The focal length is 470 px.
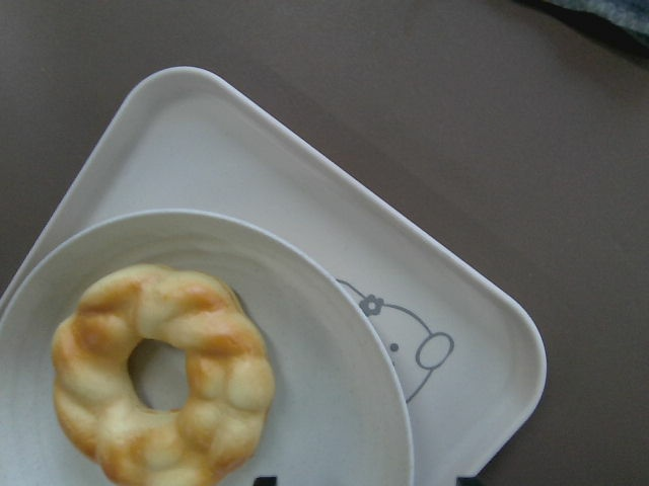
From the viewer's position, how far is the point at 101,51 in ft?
0.840

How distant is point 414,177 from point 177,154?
12.3cm

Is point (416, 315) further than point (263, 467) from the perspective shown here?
No

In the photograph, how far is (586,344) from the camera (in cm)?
21.1

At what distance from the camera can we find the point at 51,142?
10.45 inches

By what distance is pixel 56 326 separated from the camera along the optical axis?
24.2cm

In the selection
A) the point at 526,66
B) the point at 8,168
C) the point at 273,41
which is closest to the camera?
the point at 526,66

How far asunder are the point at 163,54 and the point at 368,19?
0.109 m

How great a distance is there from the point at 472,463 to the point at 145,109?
240 millimetres

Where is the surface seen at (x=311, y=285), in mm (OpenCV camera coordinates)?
(-7, 21, 229)

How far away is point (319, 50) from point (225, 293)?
127 millimetres

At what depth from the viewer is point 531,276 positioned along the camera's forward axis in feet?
0.703

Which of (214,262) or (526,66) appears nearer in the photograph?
(526,66)

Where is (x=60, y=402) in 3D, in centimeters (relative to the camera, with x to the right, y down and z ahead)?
(-12.4, 7.5, 21.9)

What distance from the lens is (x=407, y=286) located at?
22.5cm

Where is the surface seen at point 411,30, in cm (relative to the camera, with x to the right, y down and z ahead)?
(4.0, -9.9, 22.1)

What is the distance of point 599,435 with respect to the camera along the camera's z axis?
8.31 inches

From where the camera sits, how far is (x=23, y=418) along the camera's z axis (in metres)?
0.243

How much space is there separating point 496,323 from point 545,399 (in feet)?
0.138

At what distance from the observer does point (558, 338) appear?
21.3cm

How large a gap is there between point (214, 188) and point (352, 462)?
156mm

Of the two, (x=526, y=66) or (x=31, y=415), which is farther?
(x=31, y=415)

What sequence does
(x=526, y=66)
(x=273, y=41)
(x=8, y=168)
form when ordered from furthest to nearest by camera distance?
(x=8, y=168)
(x=273, y=41)
(x=526, y=66)
